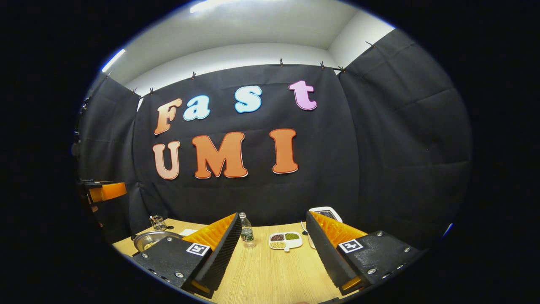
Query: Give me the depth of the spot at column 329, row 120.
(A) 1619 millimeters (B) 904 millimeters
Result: B
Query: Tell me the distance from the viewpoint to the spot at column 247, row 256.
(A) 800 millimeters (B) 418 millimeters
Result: B
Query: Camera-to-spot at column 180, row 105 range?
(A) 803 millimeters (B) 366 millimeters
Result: A
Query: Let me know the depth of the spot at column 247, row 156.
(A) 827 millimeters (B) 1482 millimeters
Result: A
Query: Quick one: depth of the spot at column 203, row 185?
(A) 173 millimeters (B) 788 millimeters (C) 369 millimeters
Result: B
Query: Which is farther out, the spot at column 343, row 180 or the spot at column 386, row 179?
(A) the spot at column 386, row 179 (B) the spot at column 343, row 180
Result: B
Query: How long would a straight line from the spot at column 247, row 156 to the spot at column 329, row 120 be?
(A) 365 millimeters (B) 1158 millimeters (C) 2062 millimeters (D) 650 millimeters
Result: D
